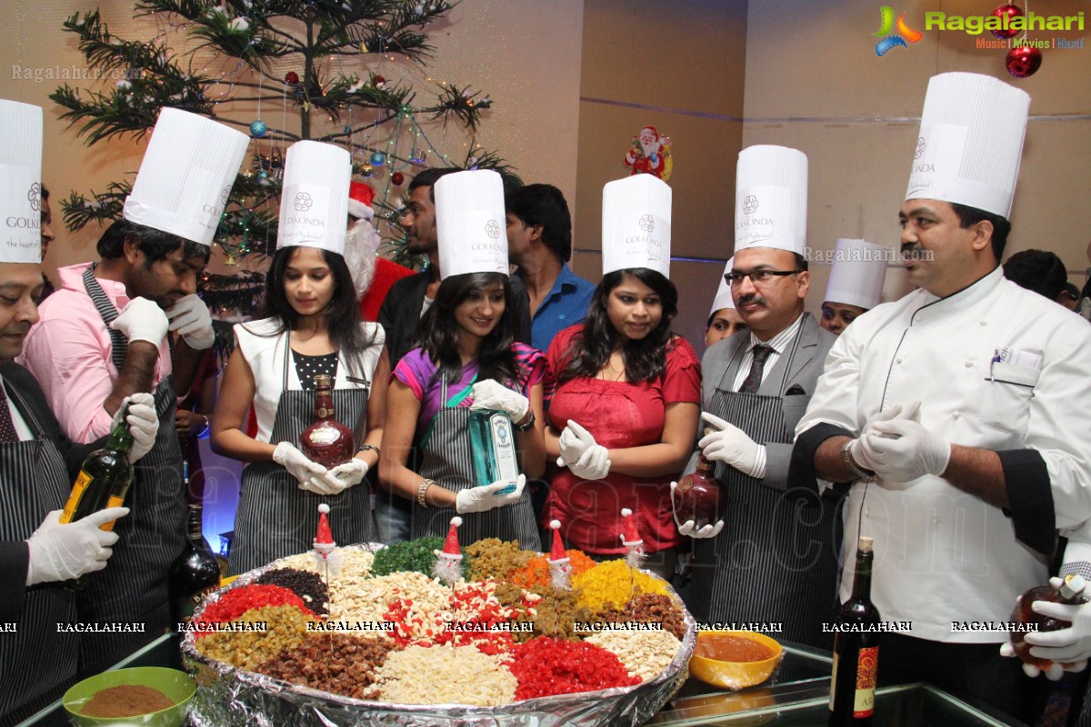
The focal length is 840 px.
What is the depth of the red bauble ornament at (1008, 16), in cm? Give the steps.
Edges: (1010, 0), (1010, 38)
True size ≈ 18.4 cm
Size in pixels = 38 − 0 = 38 px
Distance = focal length × true size ÷ size in pixels = 840 × 18.4 ÷ 38 = 406.7 cm
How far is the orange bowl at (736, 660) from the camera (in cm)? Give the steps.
Edges: (689, 660), (781, 660)
True size ≈ 17.8 cm
Size in pixels = 781 − 689 = 92 px
Distance = focal length × true size ÷ size in pixels = 840 × 17.8 ÷ 92 = 162.5 cm
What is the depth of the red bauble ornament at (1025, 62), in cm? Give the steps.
Edges: (1004, 62), (1042, 62)
True size ≈ 17.3 cm
Size in pixels = 1042 − 1004 = 38 px
Distance = focal length × true size ÷ size in pixels = 840 × 17.3 ÷ 38 = 382.4 cm
